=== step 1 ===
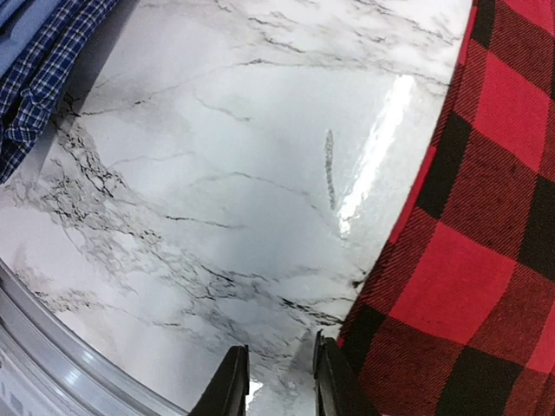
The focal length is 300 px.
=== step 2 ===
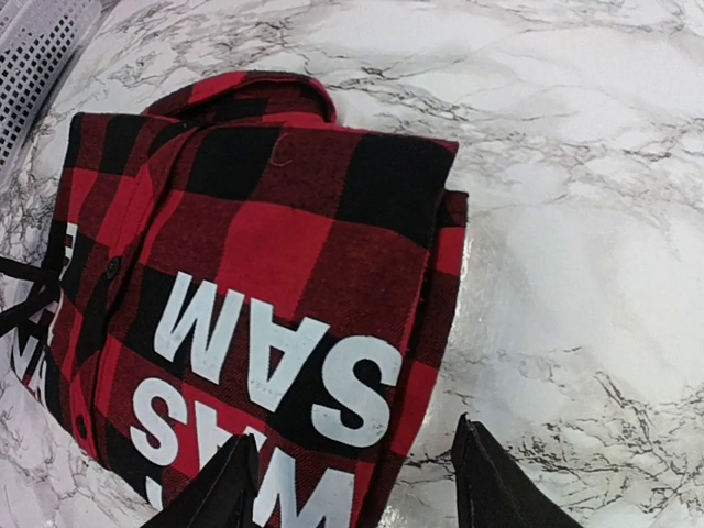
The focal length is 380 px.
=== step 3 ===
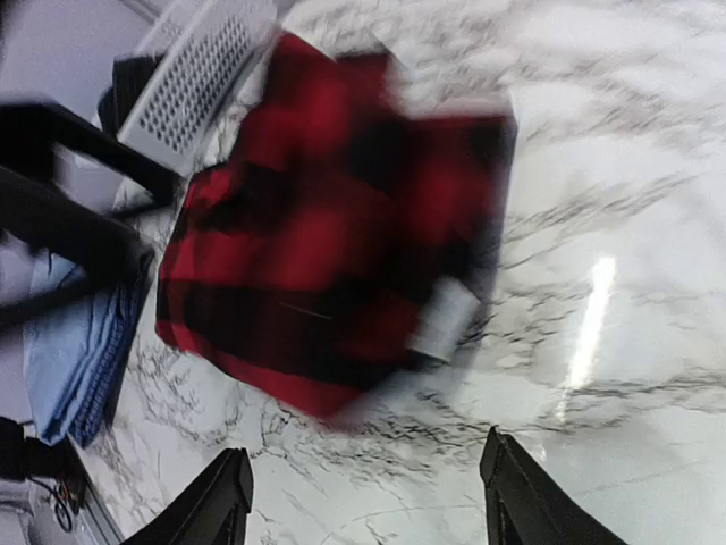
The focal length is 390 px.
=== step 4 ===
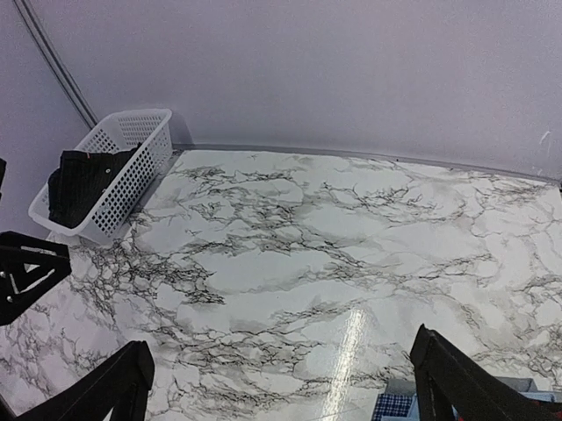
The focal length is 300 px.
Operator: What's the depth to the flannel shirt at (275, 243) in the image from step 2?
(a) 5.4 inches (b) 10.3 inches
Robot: a
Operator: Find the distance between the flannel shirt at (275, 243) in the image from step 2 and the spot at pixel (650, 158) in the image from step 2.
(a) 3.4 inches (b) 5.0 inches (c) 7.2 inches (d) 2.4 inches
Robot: c
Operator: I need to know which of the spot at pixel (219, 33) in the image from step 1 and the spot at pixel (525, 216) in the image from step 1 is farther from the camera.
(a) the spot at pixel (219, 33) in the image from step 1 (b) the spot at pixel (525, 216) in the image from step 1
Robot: a
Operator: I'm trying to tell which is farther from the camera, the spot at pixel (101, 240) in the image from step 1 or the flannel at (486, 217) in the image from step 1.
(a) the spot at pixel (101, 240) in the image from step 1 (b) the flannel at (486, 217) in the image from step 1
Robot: a
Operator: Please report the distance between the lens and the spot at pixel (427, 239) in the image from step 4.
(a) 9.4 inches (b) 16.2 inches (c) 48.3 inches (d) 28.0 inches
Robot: b
